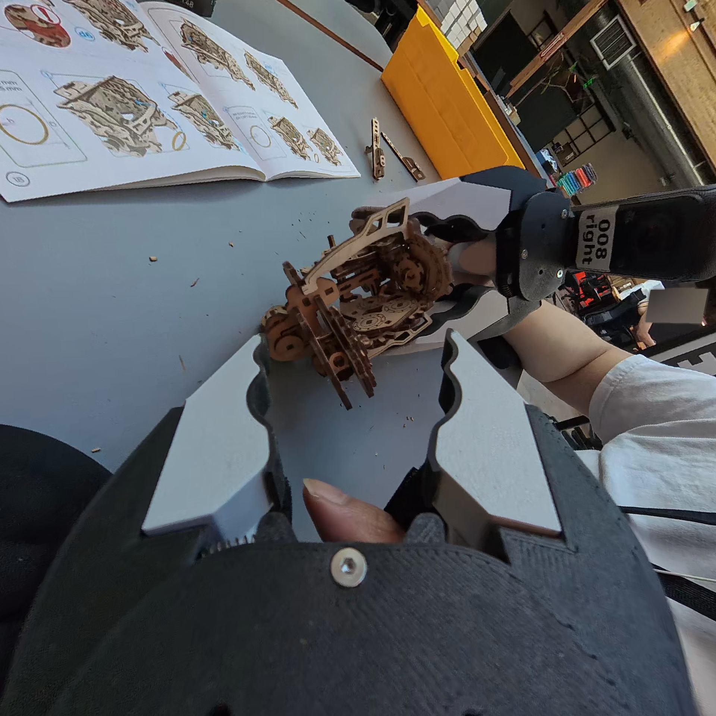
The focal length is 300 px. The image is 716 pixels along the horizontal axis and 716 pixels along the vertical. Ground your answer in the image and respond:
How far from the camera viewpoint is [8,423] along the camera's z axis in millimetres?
97

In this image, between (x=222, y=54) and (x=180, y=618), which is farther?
(x=222, y=54)

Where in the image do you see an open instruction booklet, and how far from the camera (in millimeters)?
(155, 97), 172 millimeters

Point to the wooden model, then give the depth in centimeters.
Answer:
(360, 298), 19.4 centimeters

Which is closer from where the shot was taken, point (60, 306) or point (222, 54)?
point (60, 306)

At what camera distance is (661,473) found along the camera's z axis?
267 mm

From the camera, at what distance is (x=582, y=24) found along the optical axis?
4.81 metres

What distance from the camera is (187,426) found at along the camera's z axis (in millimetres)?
82

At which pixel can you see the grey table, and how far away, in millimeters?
(135, 310), 135 millimeters

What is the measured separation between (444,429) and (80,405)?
0.13 metres

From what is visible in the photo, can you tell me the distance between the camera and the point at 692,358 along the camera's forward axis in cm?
68.5

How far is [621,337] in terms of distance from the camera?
12.060ft

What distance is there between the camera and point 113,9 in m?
0.18

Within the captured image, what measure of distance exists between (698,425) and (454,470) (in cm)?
36.7

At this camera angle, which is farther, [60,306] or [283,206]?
[283,206]

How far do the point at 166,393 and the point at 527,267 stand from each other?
227 millimetres

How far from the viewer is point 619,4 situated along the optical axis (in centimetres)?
475.1

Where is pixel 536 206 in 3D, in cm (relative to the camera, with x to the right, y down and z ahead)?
(11.6, -9.8, 19.5)

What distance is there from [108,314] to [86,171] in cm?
7.1

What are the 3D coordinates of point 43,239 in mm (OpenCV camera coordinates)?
(-128, -48, 122)
